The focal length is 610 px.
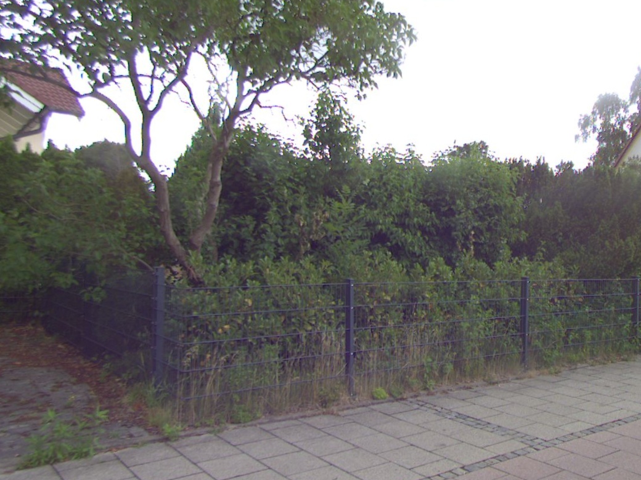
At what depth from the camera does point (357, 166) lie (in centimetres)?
774

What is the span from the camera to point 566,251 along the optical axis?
879 cm

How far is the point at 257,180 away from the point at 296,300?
2.21 metres

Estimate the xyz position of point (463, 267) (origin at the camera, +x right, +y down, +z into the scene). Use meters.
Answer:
(1.91, 0.35, 7.96)

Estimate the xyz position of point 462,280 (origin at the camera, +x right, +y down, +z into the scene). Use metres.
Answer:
(1.82, 0.50, 7.62)

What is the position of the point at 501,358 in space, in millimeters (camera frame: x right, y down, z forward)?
(2045, 1291, 6679)

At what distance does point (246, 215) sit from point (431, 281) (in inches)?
97.6

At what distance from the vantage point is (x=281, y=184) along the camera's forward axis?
748cm

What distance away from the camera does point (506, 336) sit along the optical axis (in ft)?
22.5

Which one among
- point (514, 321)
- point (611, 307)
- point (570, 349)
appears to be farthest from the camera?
point (611, 307)

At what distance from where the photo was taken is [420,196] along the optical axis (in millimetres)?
8383

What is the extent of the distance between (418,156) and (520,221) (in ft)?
6.72

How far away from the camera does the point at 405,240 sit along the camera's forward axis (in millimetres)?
7849

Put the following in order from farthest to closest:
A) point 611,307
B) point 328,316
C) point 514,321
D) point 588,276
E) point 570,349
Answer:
point 588,276 > point 611,307 > point 570,349 > point 514,321 > point 328,316

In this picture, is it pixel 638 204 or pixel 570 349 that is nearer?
pixel 570 349

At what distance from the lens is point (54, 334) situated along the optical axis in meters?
8.94

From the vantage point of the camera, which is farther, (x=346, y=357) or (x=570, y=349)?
(x=570, y=349)

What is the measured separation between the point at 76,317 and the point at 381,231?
3.87 metres

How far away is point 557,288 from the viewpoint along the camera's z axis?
825cm

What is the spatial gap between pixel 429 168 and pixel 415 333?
11.0 feet

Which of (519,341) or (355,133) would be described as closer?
(519,341)

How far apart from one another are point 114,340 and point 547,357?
480cm

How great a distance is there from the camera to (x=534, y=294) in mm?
8002
